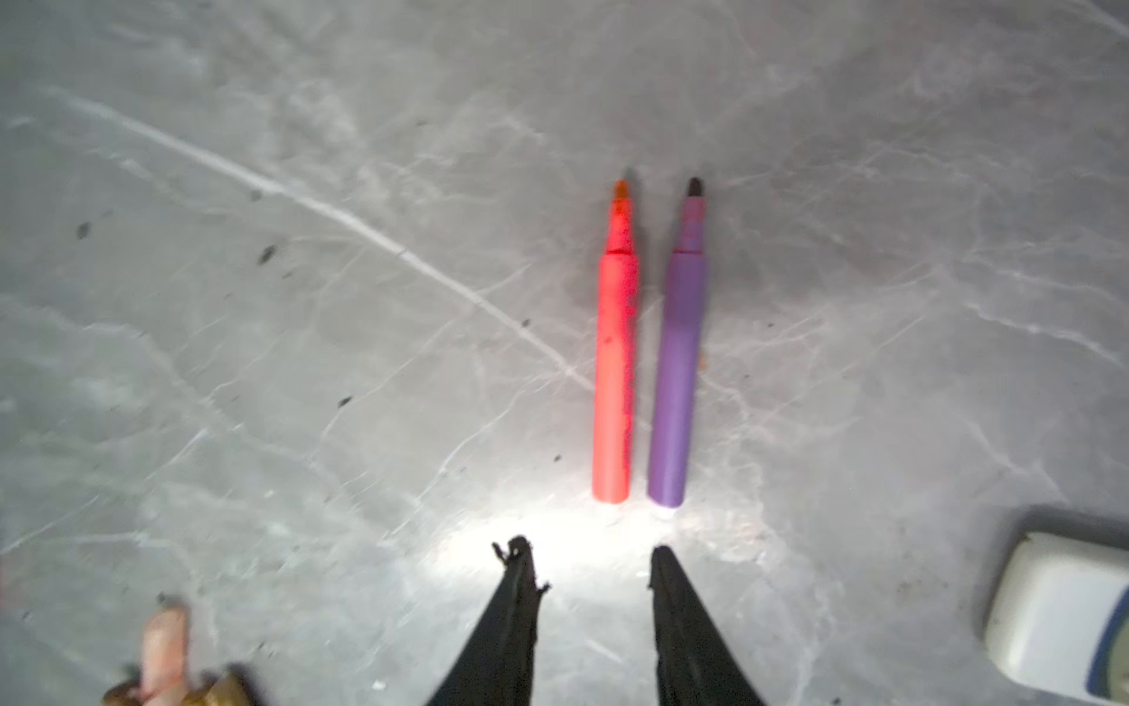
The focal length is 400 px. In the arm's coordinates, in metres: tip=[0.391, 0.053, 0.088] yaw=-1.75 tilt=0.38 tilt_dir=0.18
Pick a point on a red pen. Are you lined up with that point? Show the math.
Red pen: at (614, 366)
Where the gripper would land: (606, 461)
Offset right in the picture ≈ 0.003 m
Offset up in the picture ≈ 0.036 m
Picture right, in the arm's axes = (cos(yaw), sin(yaw)) = (cos(-1.75), sin(-1.75)) = (-0.178, -0.984)
Picture up, in the arm's axes = (-sin(yaw), cos(yaw)) = (0.984, -0.178)
Move = offset right × picture right + offset up × picture up = 0.003 × (-0.178, -0.984) + 0.036 × (0.984, -0.178) = (0.035, -0.009) m
New position = tip + move = (0.391, 0.053) + (0.035, -0.009) = (0.426, 0.044) m
Length of the move = √(0.035² + (-0.009)²) = 0.036 m
Lined up (within 0.02 m)? 0.036 ≥ 0.02, so no
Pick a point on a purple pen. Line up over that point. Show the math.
Purple pen: at (678, 366)
Where the gripper would land: (606, 461)
Offset right in the picture ≈ 0.027 m
Offset up in the picture ≈ 0.036 m
Picture right, in the arm's axes = (cos(yaw), sin(yaw)) = (cos(-1.75), sin(-1.75)) = (-0.178, -0.984)
Picture up, in the arm's axes = (-sin(yaw), cos(yaw)) = (0.984, -0.178)
Move = offset right × picture right + offset up × picture up = 0.027 × (-0.178, -0.984) + 0.036 × (0.984, -0.178) = (0.031, -0.033) m
New position = tip + move = (0.391, 0.053) + (0.031, -0.033) = (0.422, 0.020) m
Length of the move = √(0.031² + (-0.033)²) = 0.045 m
Lined up to begin with (within 0.02 m)? 0.045 ≥ 0.02, so no
